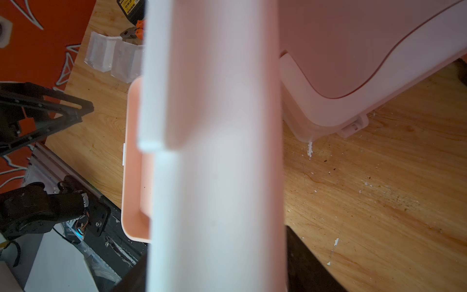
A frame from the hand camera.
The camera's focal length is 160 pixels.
how far should the hand go to the side and up or down to be in front of the dusty pink kit seen at column 354, row 50
Measure in cm. Leave out the unit. Use signs: + is right and down. Answer: 10.5, -9.1
Let me know the depth of the dusty pink kit seen at column 354, row 50. Measure in cm. Leave out the unit. Answer: 13.8
